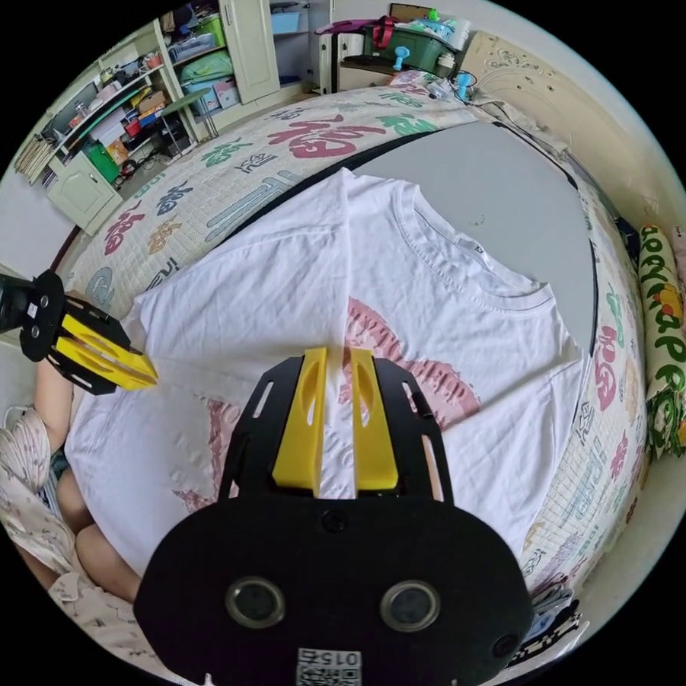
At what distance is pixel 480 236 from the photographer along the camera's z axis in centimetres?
24.9

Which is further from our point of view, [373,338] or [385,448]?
[373,338]

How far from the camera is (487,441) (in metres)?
0.179

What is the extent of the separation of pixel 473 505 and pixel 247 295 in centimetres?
33.0

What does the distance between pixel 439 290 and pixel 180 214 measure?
420 millimetres

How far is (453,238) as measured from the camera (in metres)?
0.236

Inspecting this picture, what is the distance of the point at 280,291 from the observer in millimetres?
213

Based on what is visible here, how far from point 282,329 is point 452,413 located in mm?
187

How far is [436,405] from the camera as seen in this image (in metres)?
0.190

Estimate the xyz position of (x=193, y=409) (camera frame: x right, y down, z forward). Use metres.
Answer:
(-0.162, 0.070, 0.190)

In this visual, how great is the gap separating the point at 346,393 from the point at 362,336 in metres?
0.056

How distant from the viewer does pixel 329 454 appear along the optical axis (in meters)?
0.178

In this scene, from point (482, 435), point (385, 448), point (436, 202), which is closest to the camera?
point (385, 448)

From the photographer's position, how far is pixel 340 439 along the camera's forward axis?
181mm

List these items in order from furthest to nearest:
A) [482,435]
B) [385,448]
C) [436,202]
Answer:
1. [436,202]
2. [482,435]
3. [385,448]

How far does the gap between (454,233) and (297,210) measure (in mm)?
200

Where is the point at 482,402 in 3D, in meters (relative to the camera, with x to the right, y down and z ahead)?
(0.145, 0.059, 0.191)

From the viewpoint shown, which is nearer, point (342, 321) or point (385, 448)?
point (385, 448)

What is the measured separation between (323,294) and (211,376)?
0.473ft

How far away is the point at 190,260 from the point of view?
237 mm

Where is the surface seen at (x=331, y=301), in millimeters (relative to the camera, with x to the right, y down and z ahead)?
(-11, -42, 212)

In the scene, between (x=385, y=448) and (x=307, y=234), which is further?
(x=307, y=234)

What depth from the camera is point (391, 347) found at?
0.662 feet
